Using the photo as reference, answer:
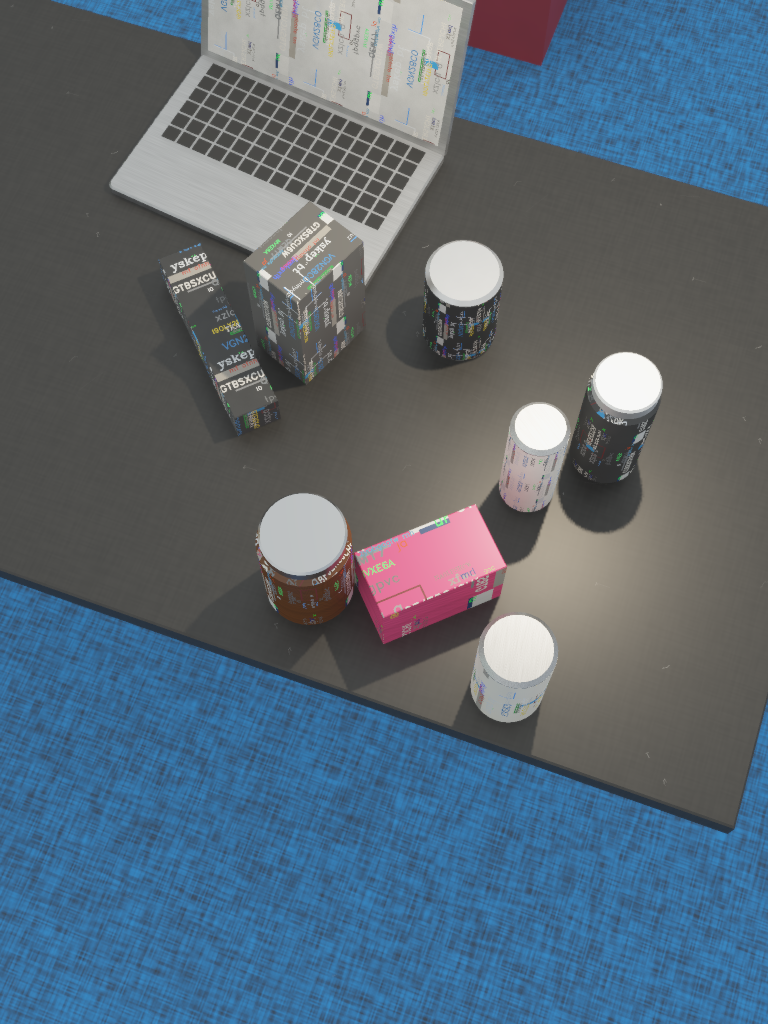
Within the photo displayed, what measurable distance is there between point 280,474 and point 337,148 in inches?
15.02

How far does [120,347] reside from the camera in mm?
1360

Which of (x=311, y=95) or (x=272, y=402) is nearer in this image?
(x=272, y=402)

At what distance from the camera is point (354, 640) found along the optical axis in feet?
4.07

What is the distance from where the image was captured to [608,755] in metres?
1.20

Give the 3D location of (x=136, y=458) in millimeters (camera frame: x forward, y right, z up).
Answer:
(1312, -242, 52)

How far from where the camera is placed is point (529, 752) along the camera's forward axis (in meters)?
1.20

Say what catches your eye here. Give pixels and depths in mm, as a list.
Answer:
- jar (615, 417): 1179 mm

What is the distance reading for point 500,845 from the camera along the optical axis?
6.561ft

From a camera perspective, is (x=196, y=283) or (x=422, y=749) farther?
(x=422, y=749)

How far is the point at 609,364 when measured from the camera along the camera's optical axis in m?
1.18

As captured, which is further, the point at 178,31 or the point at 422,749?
the point at 178,31

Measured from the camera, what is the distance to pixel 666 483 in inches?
51.20

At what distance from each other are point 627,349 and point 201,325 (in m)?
0.43

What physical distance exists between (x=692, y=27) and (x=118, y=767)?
5.765 feet

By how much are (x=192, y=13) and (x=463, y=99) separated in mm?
565

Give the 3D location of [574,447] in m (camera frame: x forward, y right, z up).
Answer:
(1.280, 0.182, 0.061)

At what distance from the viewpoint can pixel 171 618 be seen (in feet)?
4.09
